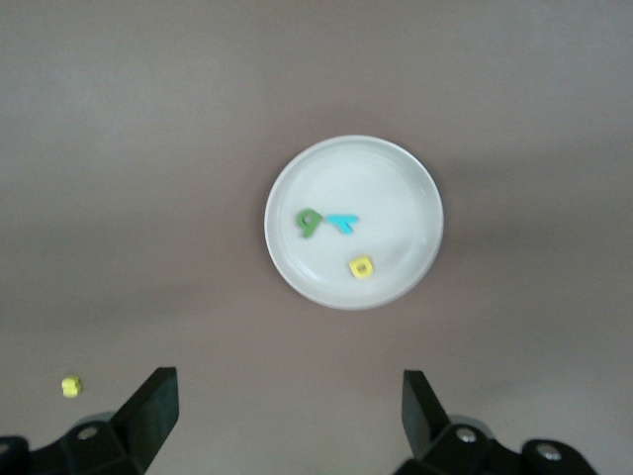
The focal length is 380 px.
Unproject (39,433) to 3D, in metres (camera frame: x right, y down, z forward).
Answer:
(-0.397, 0.276, 0.538)

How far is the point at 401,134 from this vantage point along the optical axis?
1.377 feet

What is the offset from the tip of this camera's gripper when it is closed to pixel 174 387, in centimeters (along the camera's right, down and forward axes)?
(-4.5, -0.2, -1.7)

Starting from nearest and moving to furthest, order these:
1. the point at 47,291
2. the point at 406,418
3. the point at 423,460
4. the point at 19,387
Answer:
1. the point at 423,460
2. the point at 406,418
3. the point at 47,291
4. the point at 19,387

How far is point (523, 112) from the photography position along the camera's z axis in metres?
0.41

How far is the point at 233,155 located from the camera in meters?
0.43

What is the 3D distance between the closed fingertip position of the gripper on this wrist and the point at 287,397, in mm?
392

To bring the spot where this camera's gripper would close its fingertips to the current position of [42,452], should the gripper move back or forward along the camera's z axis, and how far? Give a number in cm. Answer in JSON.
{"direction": "back", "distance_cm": 5.9}

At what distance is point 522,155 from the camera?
0.43m

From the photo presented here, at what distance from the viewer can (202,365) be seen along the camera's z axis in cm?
50.6

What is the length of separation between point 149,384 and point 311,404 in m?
0.43

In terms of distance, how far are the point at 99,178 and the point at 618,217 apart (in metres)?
0.61

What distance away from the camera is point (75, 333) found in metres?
0.49

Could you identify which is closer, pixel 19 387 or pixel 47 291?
pixel 47 291

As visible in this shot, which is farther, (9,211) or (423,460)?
(9,211)

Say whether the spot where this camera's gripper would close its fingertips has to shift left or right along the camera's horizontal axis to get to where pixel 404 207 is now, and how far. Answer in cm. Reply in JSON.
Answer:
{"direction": "right", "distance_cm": 10.8}

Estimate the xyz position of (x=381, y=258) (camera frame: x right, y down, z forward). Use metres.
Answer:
(0.074, 0.024, 0.459)

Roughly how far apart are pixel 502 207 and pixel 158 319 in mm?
443

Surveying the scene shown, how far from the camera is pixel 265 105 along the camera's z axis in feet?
1.34

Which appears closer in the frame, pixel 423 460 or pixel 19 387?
pixel 423 460

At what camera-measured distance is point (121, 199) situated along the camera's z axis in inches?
17.29

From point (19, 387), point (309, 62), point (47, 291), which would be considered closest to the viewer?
point (309, 62)

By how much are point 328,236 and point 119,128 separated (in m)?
0.26

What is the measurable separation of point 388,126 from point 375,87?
4.3cm

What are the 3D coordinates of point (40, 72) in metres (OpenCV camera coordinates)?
(-0.293, -0.175, 0.398)

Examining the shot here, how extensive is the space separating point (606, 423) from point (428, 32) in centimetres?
57.6

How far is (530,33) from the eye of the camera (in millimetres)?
391
